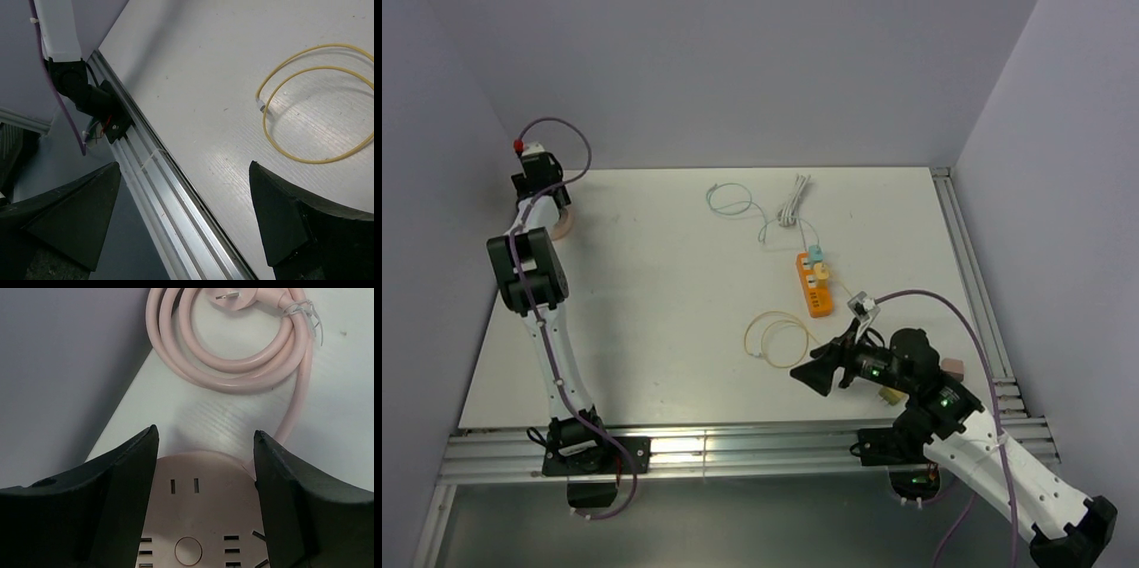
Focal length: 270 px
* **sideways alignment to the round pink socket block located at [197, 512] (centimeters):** 0.3 left
